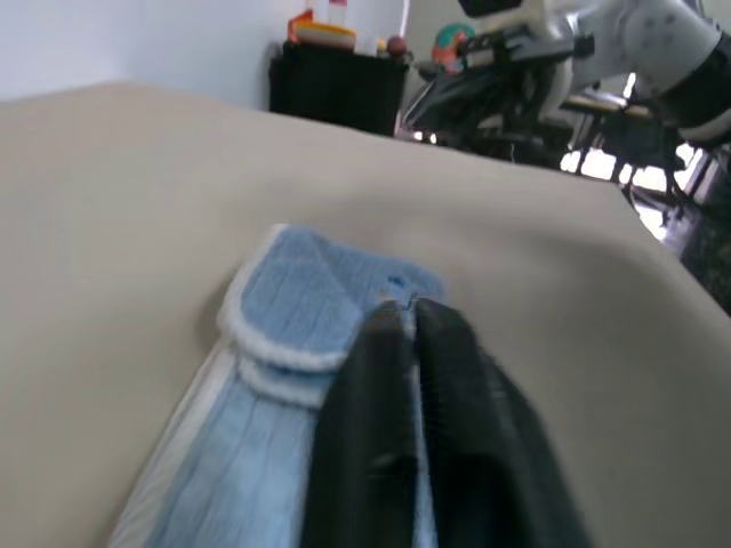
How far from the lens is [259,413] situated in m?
0.18

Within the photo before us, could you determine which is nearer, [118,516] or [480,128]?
[118,516]

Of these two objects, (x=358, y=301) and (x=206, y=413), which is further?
(x=358, y=301)

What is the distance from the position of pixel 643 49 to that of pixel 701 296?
217mm

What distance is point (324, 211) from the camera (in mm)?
399

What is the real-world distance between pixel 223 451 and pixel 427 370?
0.401ft

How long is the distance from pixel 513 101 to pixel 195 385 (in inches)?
9.08

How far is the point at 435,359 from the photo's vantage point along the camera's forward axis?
0.235 ft

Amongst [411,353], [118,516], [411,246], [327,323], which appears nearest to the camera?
[411,353]

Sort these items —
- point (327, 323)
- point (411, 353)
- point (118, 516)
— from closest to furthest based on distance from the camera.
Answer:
point (411, 353)
point (118, 516)
point (327, 323)

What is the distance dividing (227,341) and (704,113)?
1.138 ft

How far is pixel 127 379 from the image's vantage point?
210 mm

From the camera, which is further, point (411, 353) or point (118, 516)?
point (118, 516)

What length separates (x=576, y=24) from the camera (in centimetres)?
28.5

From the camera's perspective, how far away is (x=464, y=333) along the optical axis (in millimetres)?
78

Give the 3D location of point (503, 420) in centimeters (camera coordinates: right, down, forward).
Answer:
(1.9, 2.0, 6.2)

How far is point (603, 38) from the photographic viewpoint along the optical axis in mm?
291

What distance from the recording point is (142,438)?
0.612 feet

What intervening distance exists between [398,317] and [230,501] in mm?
108

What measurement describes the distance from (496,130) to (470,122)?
2.4 centimetres

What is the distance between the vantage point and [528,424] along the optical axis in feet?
0.21

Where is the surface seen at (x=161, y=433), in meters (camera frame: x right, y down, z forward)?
(-0.087, 0.067, 0.190)

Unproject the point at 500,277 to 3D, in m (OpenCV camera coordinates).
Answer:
(0.104, 0.001, 0.346)
